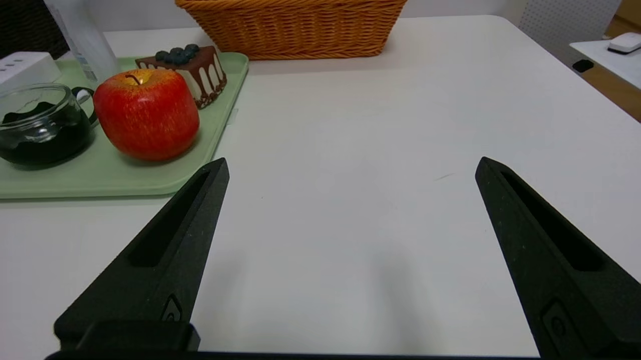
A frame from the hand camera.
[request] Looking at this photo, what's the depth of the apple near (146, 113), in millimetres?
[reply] Roughly 248 mm from the viewpoint.
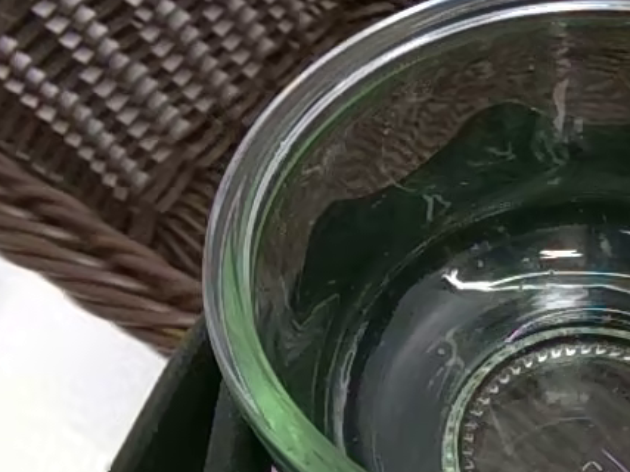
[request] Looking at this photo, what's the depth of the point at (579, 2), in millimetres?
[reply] Roughly 127 mm from the viewpoint.
